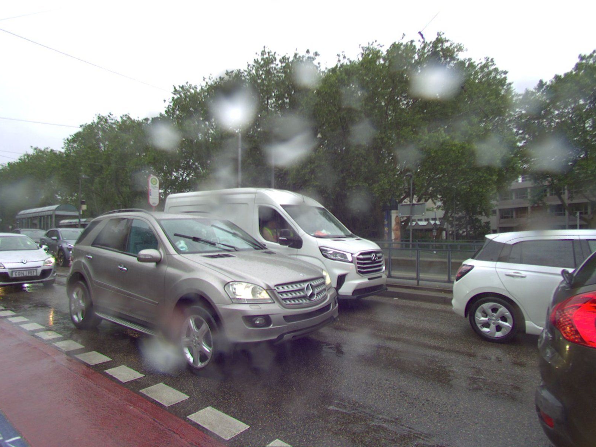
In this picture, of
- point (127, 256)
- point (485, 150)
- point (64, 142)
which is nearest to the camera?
point (127, 256)

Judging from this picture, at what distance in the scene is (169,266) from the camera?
13.7ft

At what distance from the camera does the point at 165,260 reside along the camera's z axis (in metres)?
4.29

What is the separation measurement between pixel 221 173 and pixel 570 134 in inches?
1493

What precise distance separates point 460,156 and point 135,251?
102ft

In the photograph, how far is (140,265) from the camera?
432cm

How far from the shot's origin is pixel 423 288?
8.58 meters

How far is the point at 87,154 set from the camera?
5360cm

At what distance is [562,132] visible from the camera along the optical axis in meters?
41.5

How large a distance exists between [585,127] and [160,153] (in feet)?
157

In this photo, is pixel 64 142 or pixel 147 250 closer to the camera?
pixel 147 250

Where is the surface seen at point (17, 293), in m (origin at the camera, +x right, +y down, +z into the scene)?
(-6.89, 1.67, 8.76)

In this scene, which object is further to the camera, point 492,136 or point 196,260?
point 492,136

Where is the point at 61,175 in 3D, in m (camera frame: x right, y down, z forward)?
(-36.94, -7.26, 55.94)

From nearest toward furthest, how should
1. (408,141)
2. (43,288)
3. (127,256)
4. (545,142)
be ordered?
(127,256) → (43,288) → (408,141) → (545,142)

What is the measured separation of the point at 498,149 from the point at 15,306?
111ft

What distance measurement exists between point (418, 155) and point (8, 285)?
36.0 m

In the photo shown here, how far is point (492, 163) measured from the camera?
29698 mm

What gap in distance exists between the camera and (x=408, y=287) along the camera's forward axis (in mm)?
8804

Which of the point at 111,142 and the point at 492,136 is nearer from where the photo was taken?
the point at 492,136

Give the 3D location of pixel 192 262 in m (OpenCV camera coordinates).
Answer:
(-1.13, 0.40, 3.92)

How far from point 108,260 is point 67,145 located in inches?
3043

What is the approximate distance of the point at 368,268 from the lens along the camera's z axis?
688cm
